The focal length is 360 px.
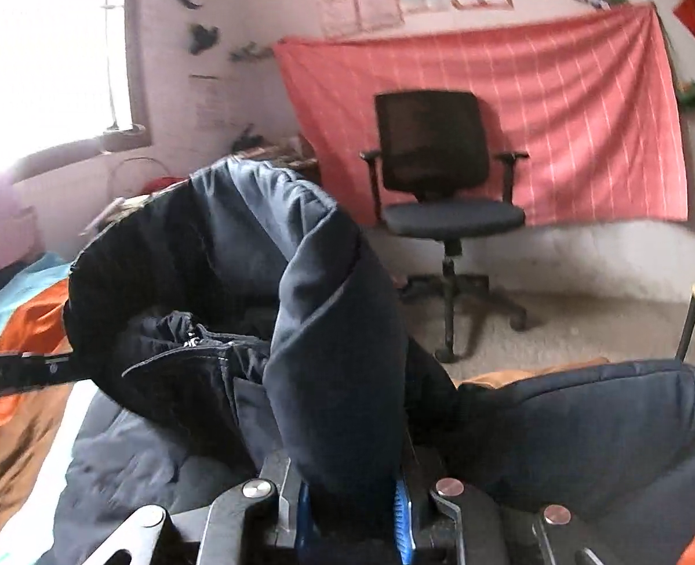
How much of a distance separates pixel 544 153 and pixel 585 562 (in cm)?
162.6

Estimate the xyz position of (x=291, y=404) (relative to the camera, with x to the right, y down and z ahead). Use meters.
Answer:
(-0.012, 0.026, 0.074)

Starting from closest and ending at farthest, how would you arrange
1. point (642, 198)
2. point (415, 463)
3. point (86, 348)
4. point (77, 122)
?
1. point (415, 463)
2. point (86, 348)
3. point (77, 122)
4. point (642, 198)

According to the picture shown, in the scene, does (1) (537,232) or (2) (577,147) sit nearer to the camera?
(2) (577,147)

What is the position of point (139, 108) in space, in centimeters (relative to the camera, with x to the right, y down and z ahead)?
(-74.6, -66.4, 102.9)

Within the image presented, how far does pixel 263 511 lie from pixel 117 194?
121.9 cm

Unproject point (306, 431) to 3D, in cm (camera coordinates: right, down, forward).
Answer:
(-0.9, 3.3, 7.4)

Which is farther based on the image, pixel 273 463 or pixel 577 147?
pixel 577 147

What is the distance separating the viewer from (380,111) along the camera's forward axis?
1.33 metres

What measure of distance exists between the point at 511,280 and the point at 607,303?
0.51m

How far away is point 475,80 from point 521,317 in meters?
1.01

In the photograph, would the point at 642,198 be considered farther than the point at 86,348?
Yes

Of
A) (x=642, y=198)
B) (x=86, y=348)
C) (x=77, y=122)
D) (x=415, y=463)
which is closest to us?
(x=415, y=463)

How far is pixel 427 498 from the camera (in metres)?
0.07

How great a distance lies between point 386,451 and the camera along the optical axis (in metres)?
0.08

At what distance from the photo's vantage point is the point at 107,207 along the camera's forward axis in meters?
0.94

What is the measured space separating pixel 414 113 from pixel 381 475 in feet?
4.79

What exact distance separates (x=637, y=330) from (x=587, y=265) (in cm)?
40.6

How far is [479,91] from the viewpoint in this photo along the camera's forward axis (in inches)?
51.18

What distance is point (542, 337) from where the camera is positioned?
1.23 meters

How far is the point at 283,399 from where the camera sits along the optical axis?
74 millimetres

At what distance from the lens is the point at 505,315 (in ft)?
4.65

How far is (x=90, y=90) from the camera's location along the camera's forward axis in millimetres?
886
